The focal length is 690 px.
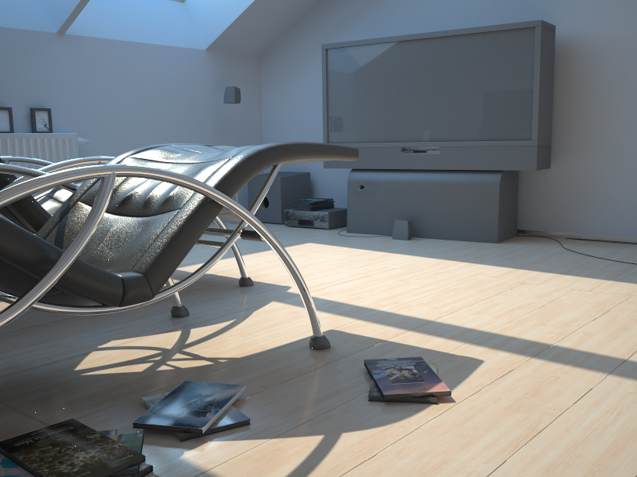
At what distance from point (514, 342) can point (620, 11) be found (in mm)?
3025

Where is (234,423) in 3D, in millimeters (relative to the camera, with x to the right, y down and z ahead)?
(-213, 470, 1756)

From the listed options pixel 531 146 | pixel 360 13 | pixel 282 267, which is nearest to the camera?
pixel 282 267

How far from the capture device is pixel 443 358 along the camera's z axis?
2289 millimetres

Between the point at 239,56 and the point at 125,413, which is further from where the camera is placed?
the point at 239,56

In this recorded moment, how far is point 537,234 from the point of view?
503 cm

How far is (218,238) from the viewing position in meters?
5.22

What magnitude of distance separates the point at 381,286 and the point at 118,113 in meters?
2.97

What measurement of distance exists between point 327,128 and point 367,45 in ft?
2.31

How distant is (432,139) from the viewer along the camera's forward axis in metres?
4.97

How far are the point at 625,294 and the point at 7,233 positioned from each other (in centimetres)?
265

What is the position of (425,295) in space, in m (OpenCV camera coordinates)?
(0.49, 0.26, 3.21)

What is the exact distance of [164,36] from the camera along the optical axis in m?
5.75

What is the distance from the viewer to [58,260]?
1.64 metres

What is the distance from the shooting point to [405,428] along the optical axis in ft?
5.70

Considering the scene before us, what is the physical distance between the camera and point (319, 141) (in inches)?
245

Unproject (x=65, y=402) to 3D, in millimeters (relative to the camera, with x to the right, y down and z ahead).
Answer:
(-715, 465, 1953)

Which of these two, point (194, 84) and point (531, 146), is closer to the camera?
point (531, 146)

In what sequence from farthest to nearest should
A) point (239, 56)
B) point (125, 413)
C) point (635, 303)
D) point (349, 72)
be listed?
1. point (239, 56)
2. point (349, 72)
3. point (635, 303)
4. point (125, 413)

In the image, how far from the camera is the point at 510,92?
4.61 meters

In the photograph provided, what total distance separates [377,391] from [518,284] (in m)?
1.67

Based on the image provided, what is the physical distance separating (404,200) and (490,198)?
2.14 ft

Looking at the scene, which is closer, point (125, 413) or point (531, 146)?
point (125, 413)
